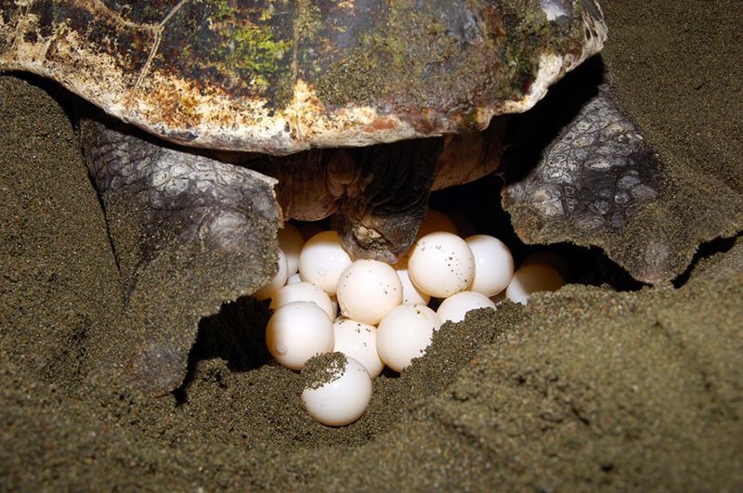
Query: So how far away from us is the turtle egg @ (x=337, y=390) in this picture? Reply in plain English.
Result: Maybe 55.7cm.
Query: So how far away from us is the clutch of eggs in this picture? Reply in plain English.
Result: Maybe 60.4cm.
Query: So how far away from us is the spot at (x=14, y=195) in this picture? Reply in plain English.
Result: Maybe 57.7cm.
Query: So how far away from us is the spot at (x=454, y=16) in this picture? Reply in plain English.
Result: Maybe 51.2cm.
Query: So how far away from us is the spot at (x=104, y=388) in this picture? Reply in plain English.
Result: Maybe 50.2cm.
